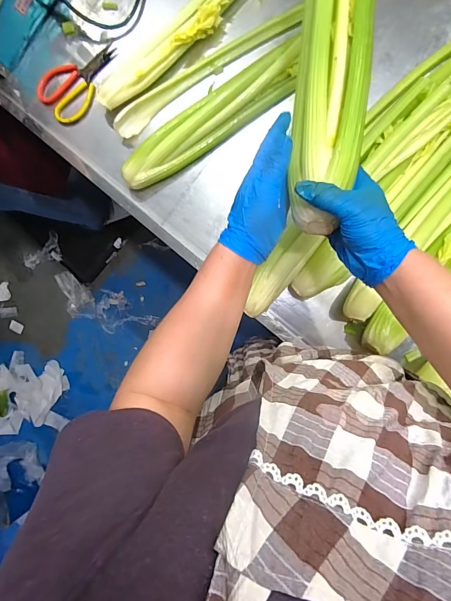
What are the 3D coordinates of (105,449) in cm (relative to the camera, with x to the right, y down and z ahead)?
(-9.5, 11.8, 27.5)

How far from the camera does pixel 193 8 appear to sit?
0.563 metres

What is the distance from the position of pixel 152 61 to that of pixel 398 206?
18.25 inches

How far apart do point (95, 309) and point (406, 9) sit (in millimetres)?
1344

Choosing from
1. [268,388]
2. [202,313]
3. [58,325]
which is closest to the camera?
[268,388]

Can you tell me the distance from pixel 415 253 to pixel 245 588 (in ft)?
1.014

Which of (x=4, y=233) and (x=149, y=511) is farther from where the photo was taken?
(x=4, y=233)

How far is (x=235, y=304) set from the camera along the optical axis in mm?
404

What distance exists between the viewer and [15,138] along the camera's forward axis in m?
0.783

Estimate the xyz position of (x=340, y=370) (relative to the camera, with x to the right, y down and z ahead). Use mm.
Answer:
(112, 68, 338)

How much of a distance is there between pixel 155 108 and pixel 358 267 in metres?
0.461

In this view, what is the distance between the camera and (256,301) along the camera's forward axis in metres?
0.532

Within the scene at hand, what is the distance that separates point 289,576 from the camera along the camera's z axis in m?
0.167

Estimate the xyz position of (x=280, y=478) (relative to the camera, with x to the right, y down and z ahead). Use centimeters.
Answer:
(3.2, 10.5, 20.4)

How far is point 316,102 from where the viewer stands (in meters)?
0.372

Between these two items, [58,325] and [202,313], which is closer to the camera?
[202,313]

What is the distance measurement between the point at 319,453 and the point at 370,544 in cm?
5.2

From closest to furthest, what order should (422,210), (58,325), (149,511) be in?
(149,511) → (422,210) → (58,325)

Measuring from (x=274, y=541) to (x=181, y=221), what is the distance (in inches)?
20.48

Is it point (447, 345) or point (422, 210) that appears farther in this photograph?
point (422, 210)

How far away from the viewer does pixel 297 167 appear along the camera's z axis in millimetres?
395

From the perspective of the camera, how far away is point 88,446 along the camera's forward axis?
285mm

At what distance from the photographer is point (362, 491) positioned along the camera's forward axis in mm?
208
